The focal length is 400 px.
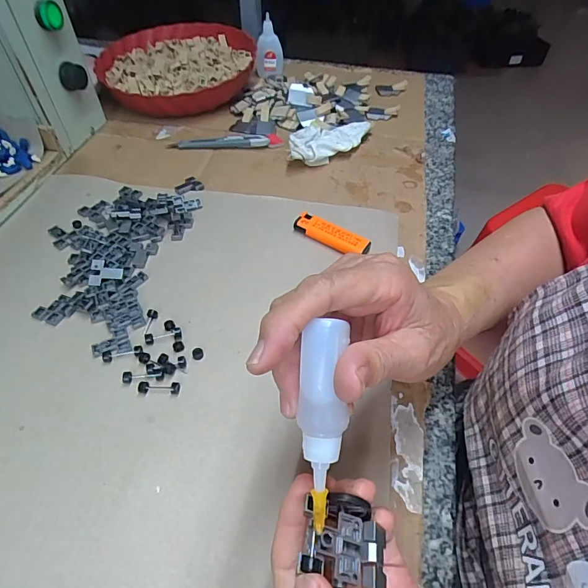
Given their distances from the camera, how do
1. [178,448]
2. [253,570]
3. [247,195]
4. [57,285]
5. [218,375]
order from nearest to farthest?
[253,570] < [178,448] < [218,375] < [57,285] < [247,195]

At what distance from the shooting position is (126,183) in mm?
492

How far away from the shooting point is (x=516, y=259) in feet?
1.010

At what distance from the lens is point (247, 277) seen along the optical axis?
1.303 feet

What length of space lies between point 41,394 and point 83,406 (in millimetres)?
38

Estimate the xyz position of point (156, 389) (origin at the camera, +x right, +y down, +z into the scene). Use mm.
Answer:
(-107, 75, 316)

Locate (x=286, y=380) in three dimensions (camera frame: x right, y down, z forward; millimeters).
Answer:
(-3, 40, 185)

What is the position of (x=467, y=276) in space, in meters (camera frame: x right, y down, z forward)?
(0.119, -0.012, 0.277)

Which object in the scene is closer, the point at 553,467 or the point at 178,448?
the point at 553,467

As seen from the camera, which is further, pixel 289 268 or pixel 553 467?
pixel 289 268

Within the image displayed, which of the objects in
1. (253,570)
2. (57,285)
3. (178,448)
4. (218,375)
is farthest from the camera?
(57,285)

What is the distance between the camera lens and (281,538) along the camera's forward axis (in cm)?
19.7

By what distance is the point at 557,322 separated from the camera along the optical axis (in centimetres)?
22.1

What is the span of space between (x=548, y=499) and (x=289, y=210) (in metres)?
0.339

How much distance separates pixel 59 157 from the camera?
1.650 ft

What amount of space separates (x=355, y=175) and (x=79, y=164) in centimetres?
34.4

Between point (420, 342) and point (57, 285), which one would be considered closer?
point (420, 342)

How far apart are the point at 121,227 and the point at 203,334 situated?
0.167 metres

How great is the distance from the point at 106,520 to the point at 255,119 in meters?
0.516

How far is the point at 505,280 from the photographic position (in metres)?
0.290

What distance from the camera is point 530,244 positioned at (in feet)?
1.043

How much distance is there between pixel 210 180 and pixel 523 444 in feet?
1.351

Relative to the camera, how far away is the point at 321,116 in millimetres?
567
